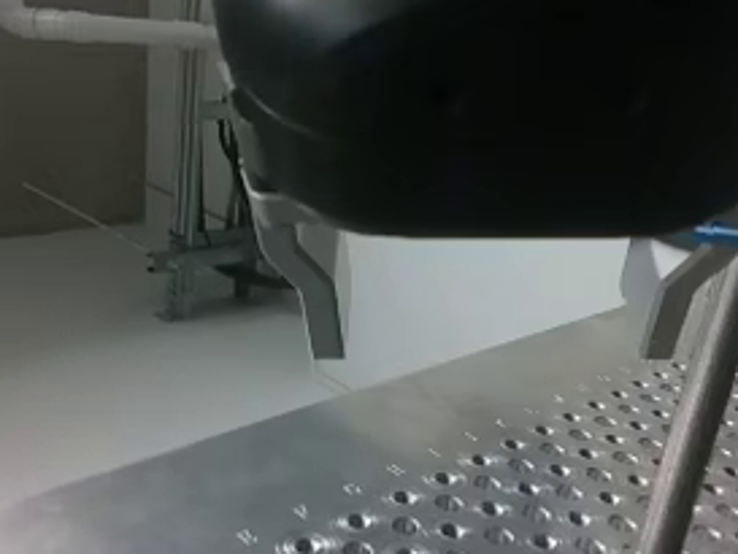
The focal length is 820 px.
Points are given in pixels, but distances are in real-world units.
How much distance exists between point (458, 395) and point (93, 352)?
1.579 m

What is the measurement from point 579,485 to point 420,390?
0.078 meters

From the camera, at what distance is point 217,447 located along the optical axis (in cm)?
27.1

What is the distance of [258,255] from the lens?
2.112 m

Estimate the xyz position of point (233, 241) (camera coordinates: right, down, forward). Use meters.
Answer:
(-0.329, -0.085, 2.044)

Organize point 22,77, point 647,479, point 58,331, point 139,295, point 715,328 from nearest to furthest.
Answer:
point 715,328, point 647,479, point 58,331, point 139,295, point 22,77

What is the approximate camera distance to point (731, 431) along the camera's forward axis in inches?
13.11

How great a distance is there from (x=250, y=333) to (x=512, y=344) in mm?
1617

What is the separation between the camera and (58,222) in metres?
2.468

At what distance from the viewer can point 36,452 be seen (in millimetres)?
1411

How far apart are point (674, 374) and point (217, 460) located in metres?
0.228

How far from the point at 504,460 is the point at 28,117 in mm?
2306

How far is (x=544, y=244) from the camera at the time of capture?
1.332 meters

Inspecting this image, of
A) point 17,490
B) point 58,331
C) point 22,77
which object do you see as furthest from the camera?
point 22,77

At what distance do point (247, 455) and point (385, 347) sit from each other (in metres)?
1.360

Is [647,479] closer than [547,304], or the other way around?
[647,479]

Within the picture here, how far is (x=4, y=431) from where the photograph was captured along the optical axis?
4.787 feet

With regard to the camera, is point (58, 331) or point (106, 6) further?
point (106, 6)

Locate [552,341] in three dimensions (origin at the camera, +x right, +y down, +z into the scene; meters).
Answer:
(0.091, 0.032, 0.402)

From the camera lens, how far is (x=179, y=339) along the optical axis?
189.0cm

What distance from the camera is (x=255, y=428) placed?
0.935 feet

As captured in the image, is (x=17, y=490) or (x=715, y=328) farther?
(x=17, y=490)

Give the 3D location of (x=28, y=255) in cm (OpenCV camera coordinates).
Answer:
(-90.9, -5.6, 229.0)
